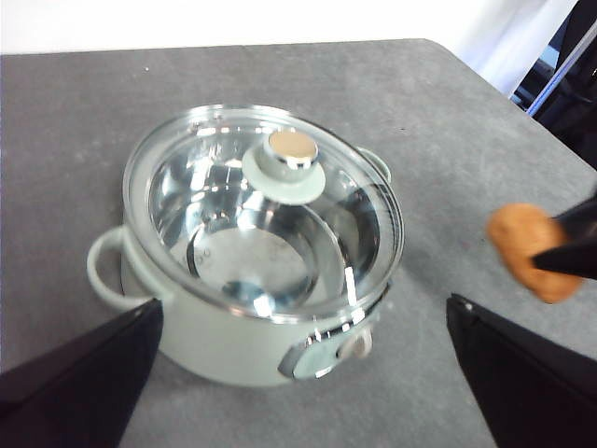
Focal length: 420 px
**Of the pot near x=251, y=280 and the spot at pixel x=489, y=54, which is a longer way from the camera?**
Probably the spot at pixel x=489, y=54.

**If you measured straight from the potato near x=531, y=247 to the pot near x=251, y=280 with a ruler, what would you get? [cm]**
About 27 centimeters.

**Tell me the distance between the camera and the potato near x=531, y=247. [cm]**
30 centimeters.

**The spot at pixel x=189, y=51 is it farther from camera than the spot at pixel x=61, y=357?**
yes

